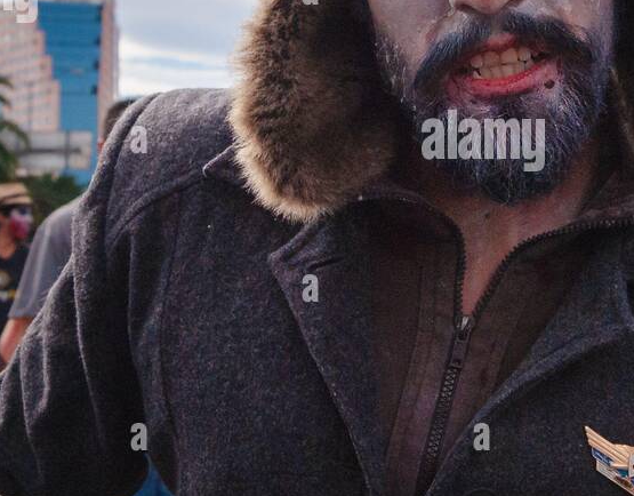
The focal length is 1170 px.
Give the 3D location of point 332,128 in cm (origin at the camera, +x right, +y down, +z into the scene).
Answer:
(2, -18, 173)

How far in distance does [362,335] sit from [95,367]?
40 cm

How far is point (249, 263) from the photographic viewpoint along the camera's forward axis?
169cm

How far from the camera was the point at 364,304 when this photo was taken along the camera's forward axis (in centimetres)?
164

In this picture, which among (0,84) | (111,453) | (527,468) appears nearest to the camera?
(527,468)

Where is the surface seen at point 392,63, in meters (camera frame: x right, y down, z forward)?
(0.11, -0.26, 1.66)

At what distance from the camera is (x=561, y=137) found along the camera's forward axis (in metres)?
1.57

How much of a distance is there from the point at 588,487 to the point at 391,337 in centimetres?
36

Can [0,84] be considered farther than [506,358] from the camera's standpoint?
Yes

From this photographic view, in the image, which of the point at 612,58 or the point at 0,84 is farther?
the point at 0,84

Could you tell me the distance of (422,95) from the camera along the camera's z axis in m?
1.61

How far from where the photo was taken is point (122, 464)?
71.1 inches

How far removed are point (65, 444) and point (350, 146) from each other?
0.59 metres

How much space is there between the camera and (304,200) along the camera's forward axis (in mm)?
1649

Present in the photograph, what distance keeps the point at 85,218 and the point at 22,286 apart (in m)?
3.58

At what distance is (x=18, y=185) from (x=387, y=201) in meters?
6.84

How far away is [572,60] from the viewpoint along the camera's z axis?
1567 millimetres

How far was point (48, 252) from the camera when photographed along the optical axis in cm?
488

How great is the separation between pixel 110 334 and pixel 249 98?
395 millimetres

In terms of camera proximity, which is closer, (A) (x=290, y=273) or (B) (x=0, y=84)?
(A) (x=290, y=273)

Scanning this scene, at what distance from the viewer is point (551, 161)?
5.15ft

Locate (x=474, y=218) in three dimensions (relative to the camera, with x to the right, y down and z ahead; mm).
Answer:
(233, -43, 1724)

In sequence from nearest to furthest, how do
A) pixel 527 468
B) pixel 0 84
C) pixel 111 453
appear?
pixel 527 468
pixel 111 453
pixel 0 84
